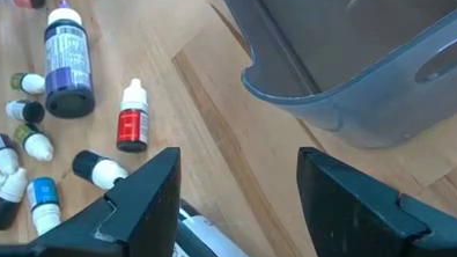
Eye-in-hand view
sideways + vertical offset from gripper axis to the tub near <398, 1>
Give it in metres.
0.078 m right, 0.038 m up.
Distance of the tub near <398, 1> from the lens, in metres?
Around 0.179 m.
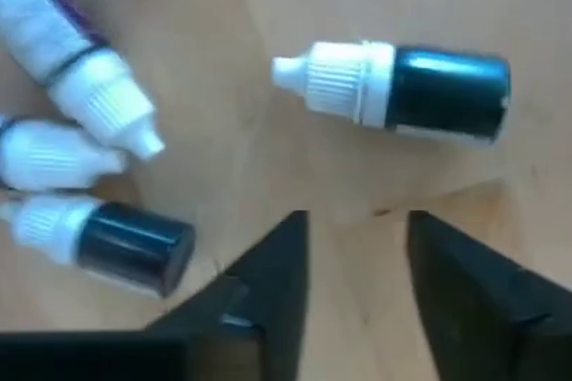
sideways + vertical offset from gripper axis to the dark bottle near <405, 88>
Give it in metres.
0.006 m right, 0.036 m up.
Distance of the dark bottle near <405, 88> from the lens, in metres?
Around 0.093 m.
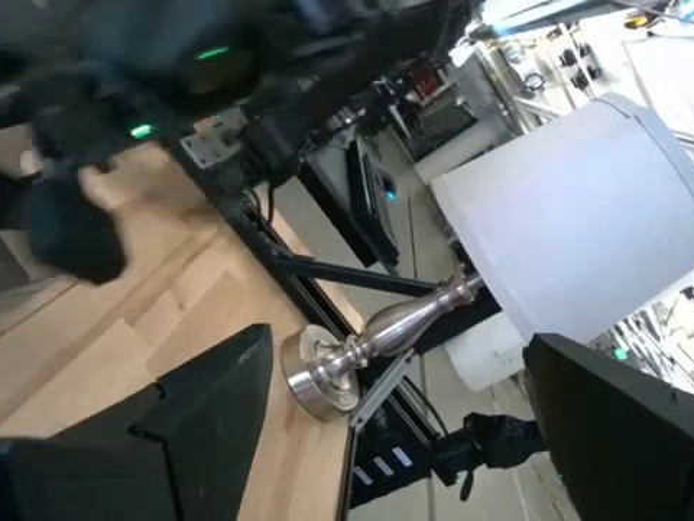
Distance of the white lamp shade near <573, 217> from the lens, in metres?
Around 0.429 m.
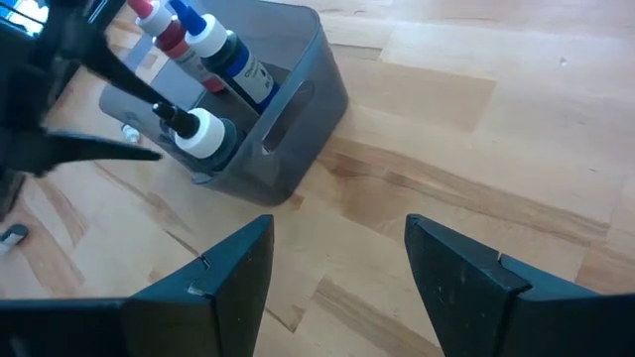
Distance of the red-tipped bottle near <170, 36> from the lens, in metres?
Around 0.277 m.
